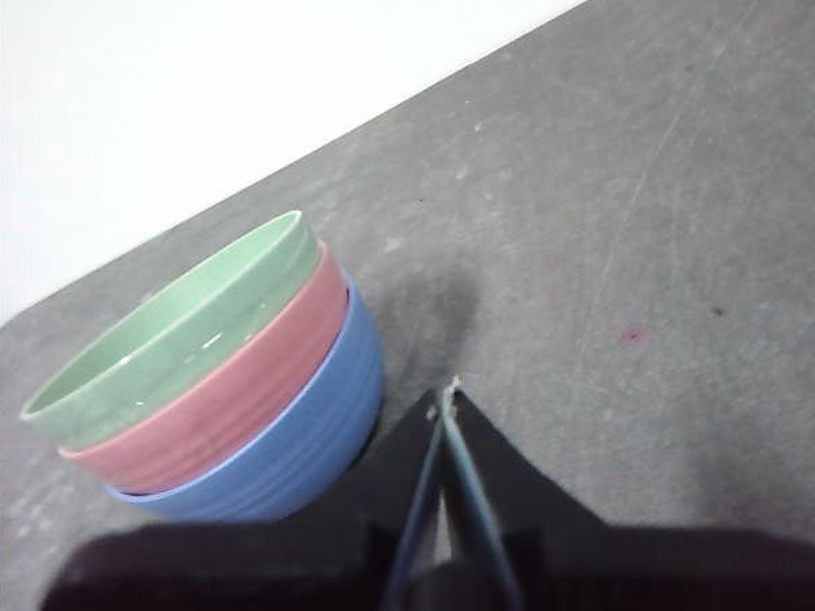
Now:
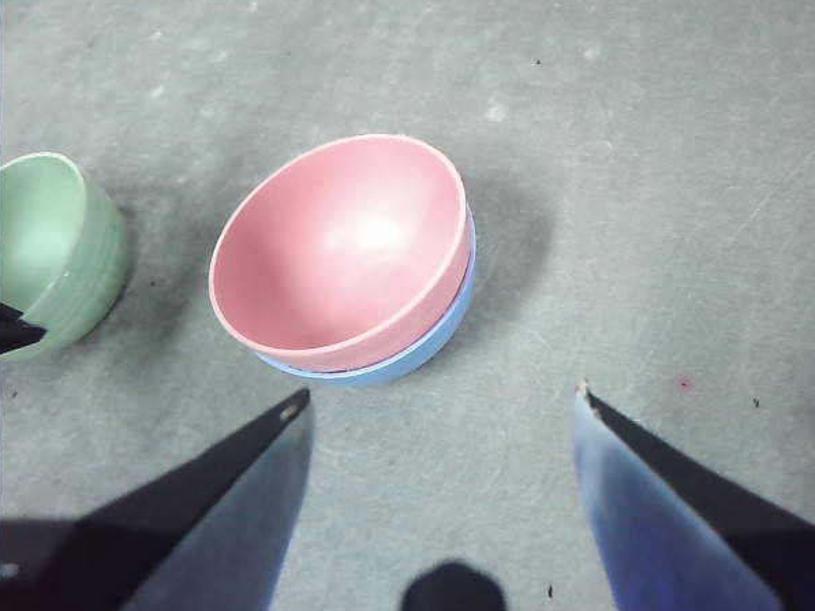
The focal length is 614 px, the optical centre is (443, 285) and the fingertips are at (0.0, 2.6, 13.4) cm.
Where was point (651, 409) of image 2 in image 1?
[609, 374]
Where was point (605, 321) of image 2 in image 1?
[533, 329]
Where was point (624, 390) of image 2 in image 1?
[575, 372]
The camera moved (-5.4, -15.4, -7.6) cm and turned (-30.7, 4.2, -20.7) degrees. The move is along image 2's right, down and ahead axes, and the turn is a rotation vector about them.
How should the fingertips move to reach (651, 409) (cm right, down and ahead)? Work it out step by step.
In image 1: (609, 374)
Lens distortion: small
Corrected for the turn = (609, 374) rotated by (30.7, -4.2, 20.7) degrees = (586, 89)
Parallax in y = 89 - 409 = -320 px
Pixels from centre = 89 - 285 = -196 px
Depth = (focal length * move down - pixels from centre * move ahead) / parallax = (614 * (-15.4) - (-196) * (-7.6)) / (-320) = (-9455.6 - 1489.6) / (-320) = -10945.2 / (-320) = 34.2 cm
Right of the camera = (x - centre x) * depth / focal length = (651 - 443) * 34.2 / 614 = 11.6 cm
Down from the camera = (y - centre y) * depth / focal length = (409 - 285) * 34.2 / 614 = 6.9 cm
From the fingertips = (right, down, depth) - fingertips = (11.6, 6.9, 34.2) - (0.0, 2.6, 13.4) = (11.6, 4.3, 20.8) cm
Between the fingers? no
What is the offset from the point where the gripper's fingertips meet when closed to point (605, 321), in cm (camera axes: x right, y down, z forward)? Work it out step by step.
In image 1: (533, 329)
Lens distortion: small
Corrected for the turn = (533, 329) rotated by (30.7, -4.2, 20.7) degrees = (534, 12)
Parallax in y = 12 - 321 = -309 px
Pixels from centre = 12 - 285 = -273 px
Depth = (focal length * move down - pixels from centre * move ahead) / parallax = (614 * (-15.4) - (-273) * (-7.6)) / (-309) = (-9455.6 - 2074.8) / (-309) = -11530.4 / (-309) = 37.3 cm
Right of the camera = (x - centre x) * depth / focal length = (605 - 443) * 37.3 / 614 = 9.8 cm
Down from the camera = (y - centre y) * depth / focal length = (321 - 285) * 37.3 / 614 = 2.2 cm
From the fingertips = (right, down, depth) - fingertips = (9.8, 2.2, 37.3) - (0.0, 2.6, 13.4) = (9.8, -0.4, 23.9) cm
Between the fingers? no
